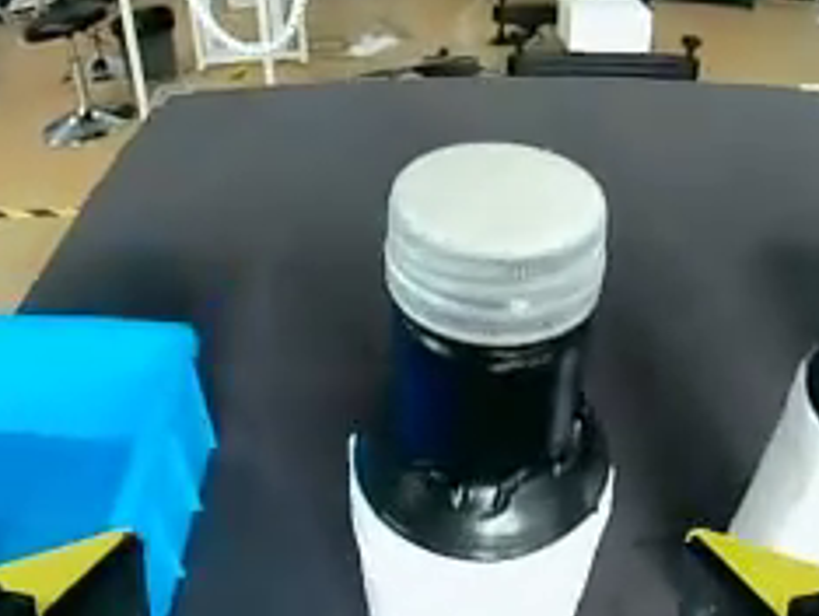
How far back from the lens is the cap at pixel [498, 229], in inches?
roughly 4.7in
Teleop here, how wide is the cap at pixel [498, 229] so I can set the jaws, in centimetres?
roughly 3.7cm
